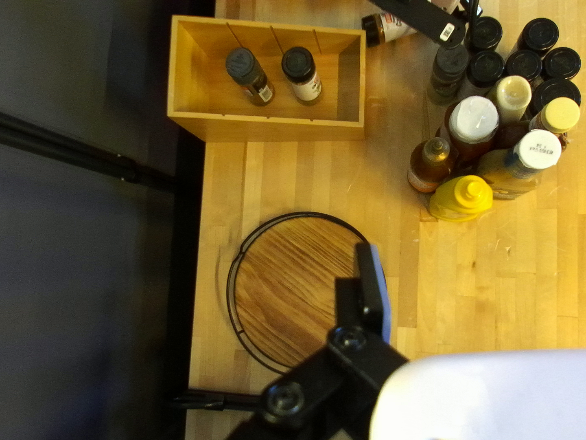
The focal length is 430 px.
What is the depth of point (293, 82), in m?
0.594
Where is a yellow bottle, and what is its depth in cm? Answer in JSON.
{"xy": [462, 197], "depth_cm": 51.7}
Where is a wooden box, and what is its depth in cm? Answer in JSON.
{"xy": [234, 126], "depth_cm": 62.3}
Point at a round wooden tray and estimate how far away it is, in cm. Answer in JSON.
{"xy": [294, 258], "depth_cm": 65.4}
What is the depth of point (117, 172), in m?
0.736
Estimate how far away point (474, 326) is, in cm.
63.2
